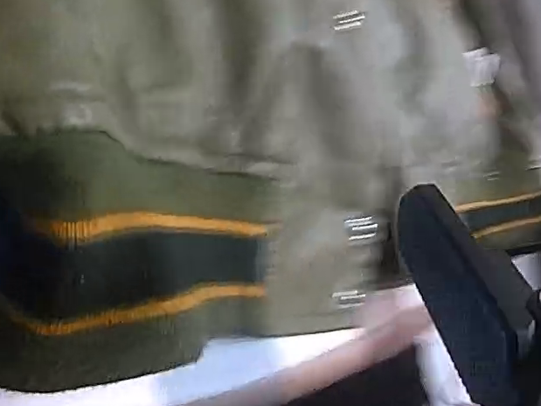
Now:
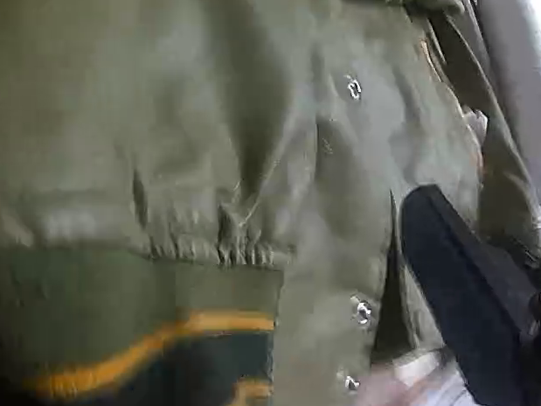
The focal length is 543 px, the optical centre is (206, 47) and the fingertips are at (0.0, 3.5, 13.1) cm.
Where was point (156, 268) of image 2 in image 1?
[146, 166]
